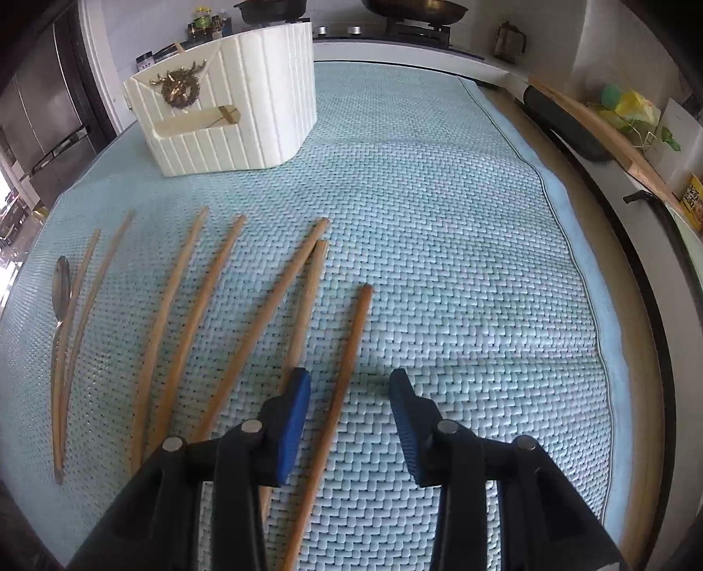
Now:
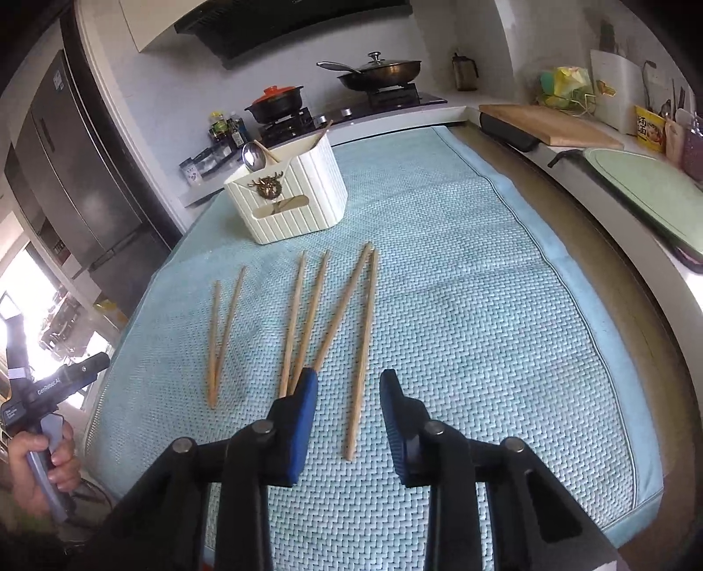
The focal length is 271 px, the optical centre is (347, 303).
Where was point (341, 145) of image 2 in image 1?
[332, 62]
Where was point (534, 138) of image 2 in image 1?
[607, 151]
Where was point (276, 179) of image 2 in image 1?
[192, 74]
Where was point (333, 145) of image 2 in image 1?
[321, 58]
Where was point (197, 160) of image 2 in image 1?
[158, 56]
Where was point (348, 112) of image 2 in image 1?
[356, 31]
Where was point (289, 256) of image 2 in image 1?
[187, 209]
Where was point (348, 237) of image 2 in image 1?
[291, 195]
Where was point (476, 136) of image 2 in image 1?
[511, 107]
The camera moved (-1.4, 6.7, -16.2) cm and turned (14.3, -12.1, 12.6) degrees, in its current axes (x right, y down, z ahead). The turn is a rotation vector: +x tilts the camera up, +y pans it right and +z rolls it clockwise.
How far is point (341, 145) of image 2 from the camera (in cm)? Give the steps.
Match in image 1: (332, 62)
Lens distortion: too large to triangulate
Depth by eye ≈ 69.0 cm
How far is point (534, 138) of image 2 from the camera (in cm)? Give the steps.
Match in image 1: (607, 151)
Lens distortion: too large to triangulate
Depth by eye ≈ 31.4 cm
